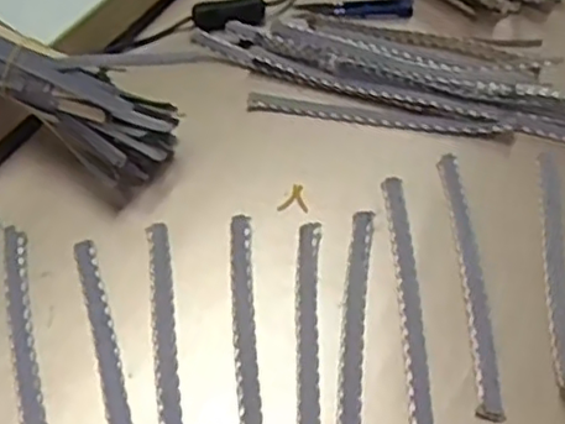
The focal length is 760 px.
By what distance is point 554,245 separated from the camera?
0.471 meters

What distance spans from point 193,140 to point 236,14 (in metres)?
0.142

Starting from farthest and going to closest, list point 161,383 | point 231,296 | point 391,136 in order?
1. point 391,136
2. point 231,296
3. point 161,383

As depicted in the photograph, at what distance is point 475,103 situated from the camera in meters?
0.556

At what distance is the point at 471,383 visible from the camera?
413mm

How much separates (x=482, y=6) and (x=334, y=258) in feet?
0.976

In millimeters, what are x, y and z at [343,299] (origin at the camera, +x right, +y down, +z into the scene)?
(35, 51, 445)

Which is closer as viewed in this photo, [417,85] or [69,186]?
[69,186]

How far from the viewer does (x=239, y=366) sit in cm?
41.2

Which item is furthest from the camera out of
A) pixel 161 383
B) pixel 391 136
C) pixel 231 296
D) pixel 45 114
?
pixel 391 136

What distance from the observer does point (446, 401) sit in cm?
40.2

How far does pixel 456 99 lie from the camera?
0.561 m

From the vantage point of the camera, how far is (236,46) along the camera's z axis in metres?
0.598

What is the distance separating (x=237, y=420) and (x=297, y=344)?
5.7 cm

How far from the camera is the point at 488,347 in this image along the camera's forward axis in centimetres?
42.3

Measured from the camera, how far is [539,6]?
66.5 cm

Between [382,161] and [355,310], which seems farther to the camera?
[382,161]

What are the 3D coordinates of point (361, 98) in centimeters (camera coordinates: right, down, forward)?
(5.8, -8.4, 56.7)

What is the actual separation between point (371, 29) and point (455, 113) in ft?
0.376

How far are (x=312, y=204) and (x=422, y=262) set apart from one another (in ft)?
0.270

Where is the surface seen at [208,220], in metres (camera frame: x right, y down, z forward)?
(-0.047, 0.005, 0.480)

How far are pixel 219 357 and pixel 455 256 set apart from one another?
0.522 ft

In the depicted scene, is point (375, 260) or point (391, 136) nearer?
point (375, 260)
